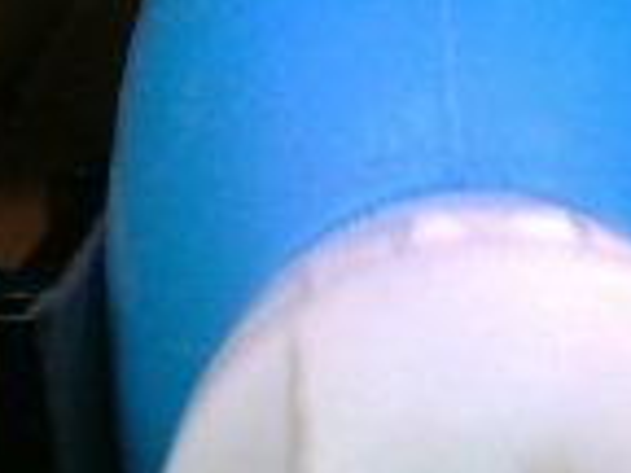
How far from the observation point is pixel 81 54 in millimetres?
218

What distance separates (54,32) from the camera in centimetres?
21.2

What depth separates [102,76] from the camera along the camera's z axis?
0.220 meters

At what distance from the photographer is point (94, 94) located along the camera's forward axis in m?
0.221
